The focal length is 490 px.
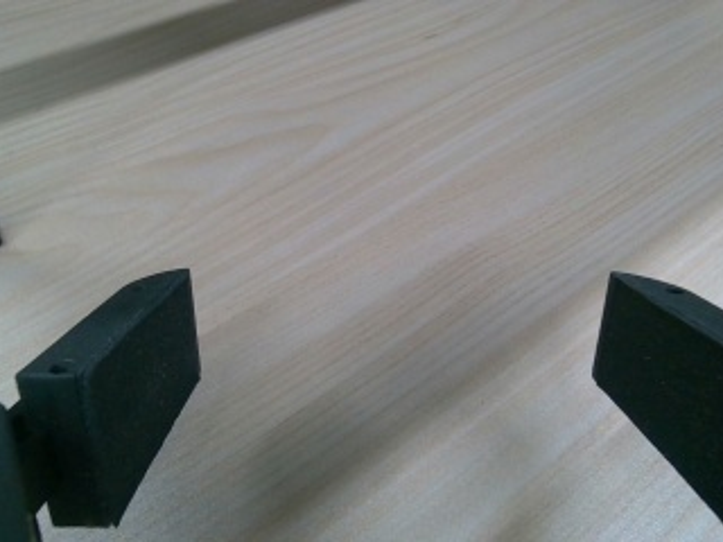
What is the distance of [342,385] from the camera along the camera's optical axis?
0.391 ft

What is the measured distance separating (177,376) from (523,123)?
0.503 ft

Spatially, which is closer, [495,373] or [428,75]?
[495,373]

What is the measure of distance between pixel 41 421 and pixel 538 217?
0.139 metres

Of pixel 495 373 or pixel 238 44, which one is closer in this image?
pixel 495 373

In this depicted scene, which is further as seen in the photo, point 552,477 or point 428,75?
point 428,75

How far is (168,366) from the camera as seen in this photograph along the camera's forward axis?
81 mm

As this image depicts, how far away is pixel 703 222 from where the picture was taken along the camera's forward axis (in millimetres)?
154

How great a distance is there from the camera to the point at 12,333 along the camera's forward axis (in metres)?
0.120

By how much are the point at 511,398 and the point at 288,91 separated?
0.137 metres

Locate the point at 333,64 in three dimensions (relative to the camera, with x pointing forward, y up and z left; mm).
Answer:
(200, 85, 12)

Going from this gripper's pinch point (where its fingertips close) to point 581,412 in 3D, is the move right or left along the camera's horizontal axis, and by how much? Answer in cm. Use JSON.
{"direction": "right", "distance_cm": 4.4}

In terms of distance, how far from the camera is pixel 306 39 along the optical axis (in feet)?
0.692

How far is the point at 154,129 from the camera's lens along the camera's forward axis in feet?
0.561

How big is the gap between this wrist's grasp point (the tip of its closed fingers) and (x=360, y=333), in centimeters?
2.0

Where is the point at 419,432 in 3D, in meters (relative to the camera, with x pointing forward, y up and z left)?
(0.113, -0.037, -0.013)

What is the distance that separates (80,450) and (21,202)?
0.392 feet

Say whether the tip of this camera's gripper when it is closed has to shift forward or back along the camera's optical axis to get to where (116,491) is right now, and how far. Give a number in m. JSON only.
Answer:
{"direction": "back", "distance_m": 0.047}

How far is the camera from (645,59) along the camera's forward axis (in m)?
0.211

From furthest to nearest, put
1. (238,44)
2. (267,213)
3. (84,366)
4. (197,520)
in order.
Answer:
(238,44) > (267,213) > (197,520) > (84,366)

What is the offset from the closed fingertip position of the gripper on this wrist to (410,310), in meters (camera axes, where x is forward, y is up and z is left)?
(0.020, -0.004, -0.005)

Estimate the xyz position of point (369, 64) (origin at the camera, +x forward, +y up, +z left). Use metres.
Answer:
(0.201, 0.085, -0.003)

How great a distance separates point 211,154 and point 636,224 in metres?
0.139

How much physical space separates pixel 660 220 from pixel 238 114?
0.147m

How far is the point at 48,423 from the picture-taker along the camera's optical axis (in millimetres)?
61

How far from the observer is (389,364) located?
12.3 centimetres

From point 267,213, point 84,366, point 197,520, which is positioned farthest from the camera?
point 267,213
